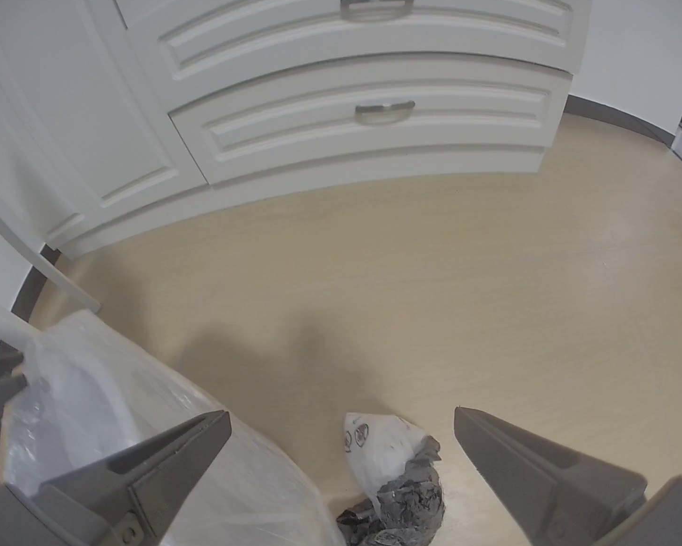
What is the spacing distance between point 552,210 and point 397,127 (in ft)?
1.238

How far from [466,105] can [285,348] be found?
0.538 meters

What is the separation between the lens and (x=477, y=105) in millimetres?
384

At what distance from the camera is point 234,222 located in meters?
0.546

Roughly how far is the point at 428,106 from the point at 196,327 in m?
0.584

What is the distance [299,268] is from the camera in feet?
1.405

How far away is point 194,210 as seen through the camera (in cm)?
58.4

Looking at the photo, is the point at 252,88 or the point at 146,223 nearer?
the point at 252,88

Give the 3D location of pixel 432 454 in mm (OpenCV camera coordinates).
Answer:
(86, 166, 183)

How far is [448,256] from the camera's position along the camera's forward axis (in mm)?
394

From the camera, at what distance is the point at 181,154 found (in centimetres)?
44.1

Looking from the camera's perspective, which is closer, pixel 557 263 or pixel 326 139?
pixel 557 263

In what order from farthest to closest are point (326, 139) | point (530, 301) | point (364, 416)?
point (326, 139) > point (530, 301) > point (364, 416)

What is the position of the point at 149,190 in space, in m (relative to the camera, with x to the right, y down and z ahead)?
(-0.473, -0.213, 0.496)

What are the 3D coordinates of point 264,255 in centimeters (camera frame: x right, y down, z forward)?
(-14.9, -3.5, 46.3)

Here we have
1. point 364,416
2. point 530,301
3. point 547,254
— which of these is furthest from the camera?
point 547,254

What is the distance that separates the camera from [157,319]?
1.355 ft

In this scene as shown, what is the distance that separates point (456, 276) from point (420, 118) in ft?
1.006

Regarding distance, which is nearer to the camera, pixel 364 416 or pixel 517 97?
pixel 364 416

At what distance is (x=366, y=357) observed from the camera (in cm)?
31.8

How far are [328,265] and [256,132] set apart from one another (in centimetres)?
30.0

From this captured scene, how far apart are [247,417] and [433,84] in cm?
61.3

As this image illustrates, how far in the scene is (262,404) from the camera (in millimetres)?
297
